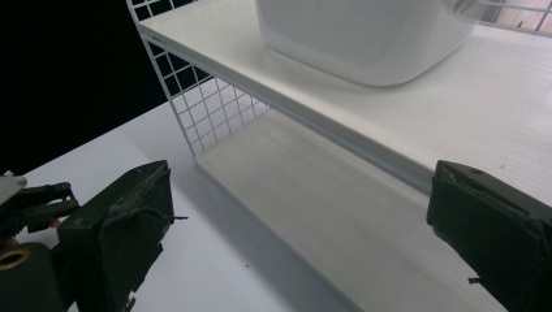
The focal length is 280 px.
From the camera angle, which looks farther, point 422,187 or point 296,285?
point 296,285

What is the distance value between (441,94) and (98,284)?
0.532 ft

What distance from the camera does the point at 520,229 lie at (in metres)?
0.06

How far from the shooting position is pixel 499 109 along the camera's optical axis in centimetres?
13.5

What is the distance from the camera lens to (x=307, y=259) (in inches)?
11.17

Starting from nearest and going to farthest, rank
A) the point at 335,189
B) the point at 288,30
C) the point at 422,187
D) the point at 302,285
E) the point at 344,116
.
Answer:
1. the point at 422,187
2. the point at 344,116
3. the point at 288,30
4. the point at 302,285
5. the point at 335,189

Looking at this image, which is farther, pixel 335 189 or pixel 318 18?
pixel 335 189

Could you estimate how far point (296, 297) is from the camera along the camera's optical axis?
276 millimetres

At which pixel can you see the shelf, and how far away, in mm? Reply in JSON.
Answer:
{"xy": [306, 103], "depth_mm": 151}

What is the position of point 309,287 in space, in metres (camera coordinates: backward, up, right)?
(-0.280, -0.132, 0.033)

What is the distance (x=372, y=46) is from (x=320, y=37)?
0.108ft

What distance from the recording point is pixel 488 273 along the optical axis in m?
0.07

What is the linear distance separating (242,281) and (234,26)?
246mm

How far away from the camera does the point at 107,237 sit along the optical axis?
61 mm

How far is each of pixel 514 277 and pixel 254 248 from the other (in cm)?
27.4

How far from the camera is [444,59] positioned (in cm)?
16.9

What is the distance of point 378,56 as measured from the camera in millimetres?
143

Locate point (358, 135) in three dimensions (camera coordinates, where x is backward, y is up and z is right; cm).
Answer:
(-13.2, 0.9, 3.9)
